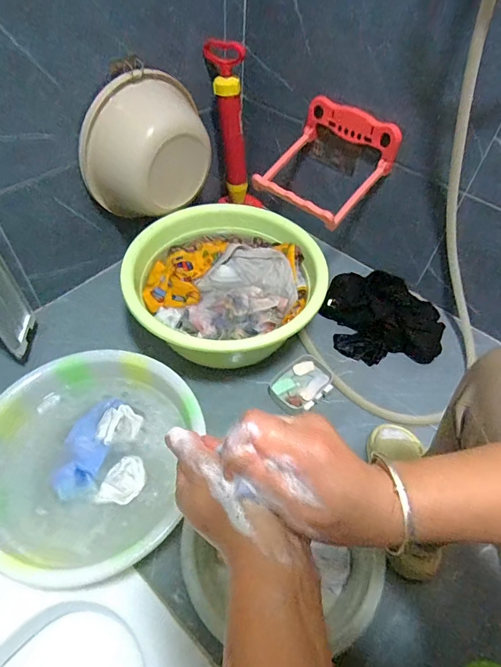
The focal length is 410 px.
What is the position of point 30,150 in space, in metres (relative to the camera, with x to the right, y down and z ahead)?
(-0.400, -0.332, 0.734)

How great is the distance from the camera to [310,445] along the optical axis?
0.24 metres

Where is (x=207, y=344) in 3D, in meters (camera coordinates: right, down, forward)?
(-0.073, 0.018, 0.686)

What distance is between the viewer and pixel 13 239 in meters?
0.81

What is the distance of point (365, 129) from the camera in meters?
0.86

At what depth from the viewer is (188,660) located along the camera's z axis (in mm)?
570

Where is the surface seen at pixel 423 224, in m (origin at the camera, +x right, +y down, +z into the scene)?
(0.399, -0.250, 0.933)

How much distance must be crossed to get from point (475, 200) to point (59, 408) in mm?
881

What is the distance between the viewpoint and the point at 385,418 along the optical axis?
799mm

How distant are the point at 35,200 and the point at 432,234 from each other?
852mm

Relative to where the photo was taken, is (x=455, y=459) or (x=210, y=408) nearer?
(x=455, y=459)

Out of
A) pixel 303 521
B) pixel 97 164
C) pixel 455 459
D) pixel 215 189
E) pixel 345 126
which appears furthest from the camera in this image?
pixel 215 189

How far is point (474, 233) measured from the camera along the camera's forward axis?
850 millimetres

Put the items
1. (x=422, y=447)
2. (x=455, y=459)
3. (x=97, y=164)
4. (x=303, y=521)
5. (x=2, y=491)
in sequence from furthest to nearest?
(x=97, y=164) > (x=422, y=447) > (x=2, y=491) > (x=455, y=459) > (x=303, y=521)

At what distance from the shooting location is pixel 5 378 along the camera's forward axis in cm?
84.3

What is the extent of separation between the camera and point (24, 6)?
2.021 feet

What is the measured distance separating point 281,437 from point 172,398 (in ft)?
1.70

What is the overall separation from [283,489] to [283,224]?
774mm

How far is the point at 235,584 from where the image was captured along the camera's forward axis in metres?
0.23

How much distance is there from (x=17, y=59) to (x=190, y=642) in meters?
0.94

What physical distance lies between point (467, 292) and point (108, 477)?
2.750ft

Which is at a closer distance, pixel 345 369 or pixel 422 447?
pixel 422 447

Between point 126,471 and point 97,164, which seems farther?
point 97,164
